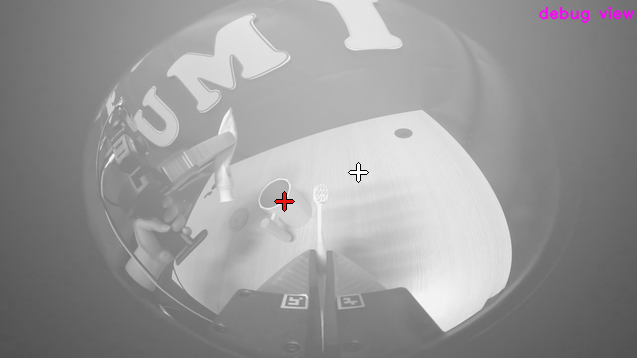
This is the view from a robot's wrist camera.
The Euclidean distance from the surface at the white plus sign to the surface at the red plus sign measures 7.7 inches.
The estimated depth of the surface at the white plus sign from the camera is 14.9 inches.
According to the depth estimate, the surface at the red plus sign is 11.1 inches from the camera.
